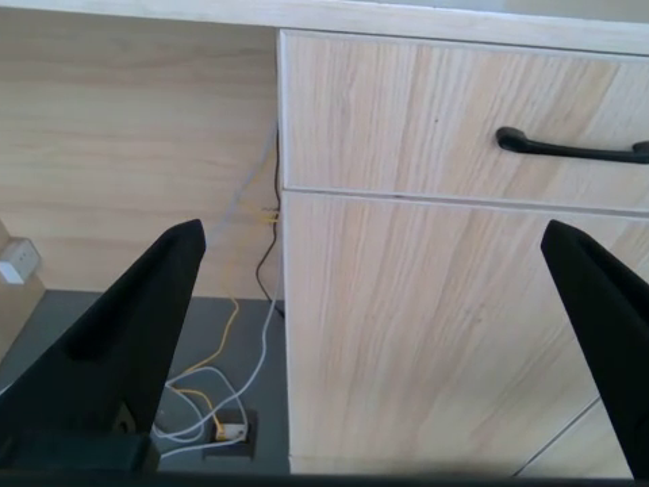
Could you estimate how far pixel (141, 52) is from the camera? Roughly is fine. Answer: About 84 centimeters.
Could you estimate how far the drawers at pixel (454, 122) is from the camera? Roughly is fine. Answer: About 29 centimeters.
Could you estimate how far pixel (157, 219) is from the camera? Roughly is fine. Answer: About 113 centimeters.
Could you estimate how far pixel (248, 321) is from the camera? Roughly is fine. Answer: About 127 centimeters.
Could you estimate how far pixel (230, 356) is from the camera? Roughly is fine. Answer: About 120 centimeters.
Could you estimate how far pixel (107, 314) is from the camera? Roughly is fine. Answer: About 9 centimeters.
